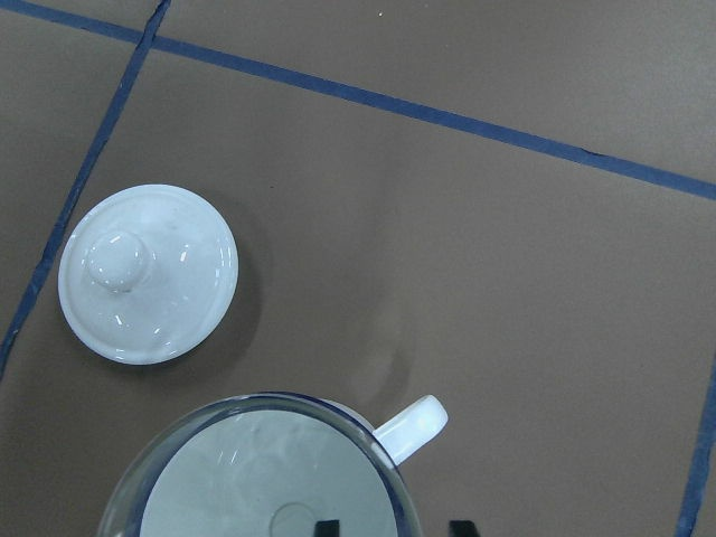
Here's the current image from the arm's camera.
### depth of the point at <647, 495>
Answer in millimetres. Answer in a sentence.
The point at <647, 495> sits 275 millimetres from the camera.

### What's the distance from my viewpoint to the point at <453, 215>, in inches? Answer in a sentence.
The point at <453, 215> has a depth from the camera of 12.3 inches.

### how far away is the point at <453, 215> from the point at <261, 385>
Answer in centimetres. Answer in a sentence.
The point at <453, 215> lies at a distance from the point at <261, 385> of about 15.2 centimetres.

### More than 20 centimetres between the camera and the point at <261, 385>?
yep

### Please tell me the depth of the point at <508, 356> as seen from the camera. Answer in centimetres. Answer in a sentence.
The camera is separated from the point at <508, 356> by 29.5 centimetres.

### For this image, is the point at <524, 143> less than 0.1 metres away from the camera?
nope

